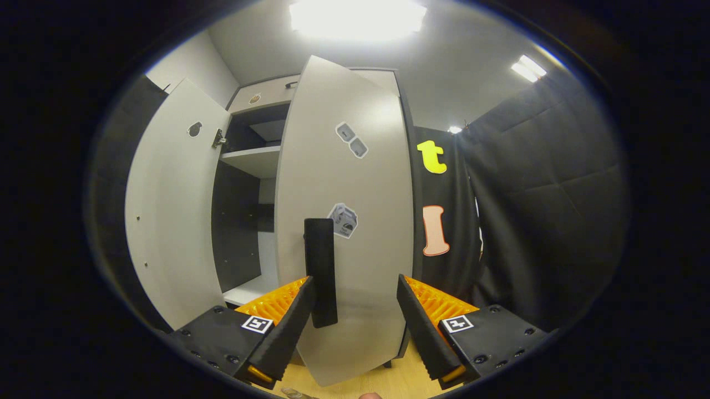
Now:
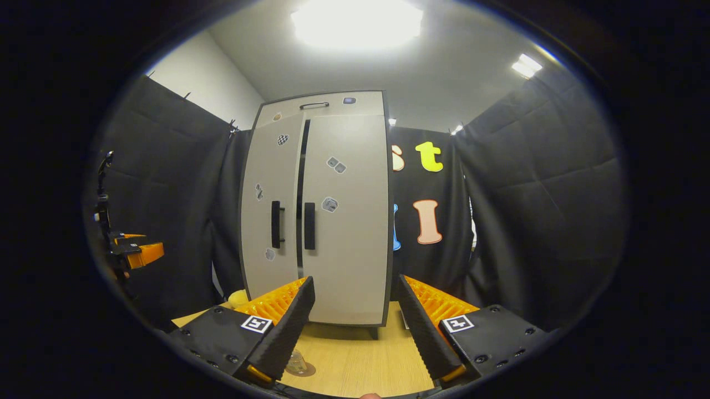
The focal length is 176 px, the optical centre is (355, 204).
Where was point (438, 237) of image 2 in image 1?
[445, 247]
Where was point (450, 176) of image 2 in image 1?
[454, 179]
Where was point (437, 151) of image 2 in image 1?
[439, 150]
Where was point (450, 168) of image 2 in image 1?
[454, 170]
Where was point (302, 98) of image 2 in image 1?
[288, 77]
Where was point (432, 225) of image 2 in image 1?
[439, 234]
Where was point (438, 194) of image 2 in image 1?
[443, 199]
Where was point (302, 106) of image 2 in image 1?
[289, 84]
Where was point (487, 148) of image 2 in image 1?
[496, 148]
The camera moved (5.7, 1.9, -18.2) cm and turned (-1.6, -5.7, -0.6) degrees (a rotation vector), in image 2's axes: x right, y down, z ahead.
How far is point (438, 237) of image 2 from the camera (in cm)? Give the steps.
Match in image 1: (445, 247)
Lens distortion: too large to triangulate
Estimated depth ≈ 96.0 cm
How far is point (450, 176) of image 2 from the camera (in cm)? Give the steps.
Match in image 1: (454, 179)
Lens distortion: too large to triangulate
Estimated depth ≈ 106.8 cm
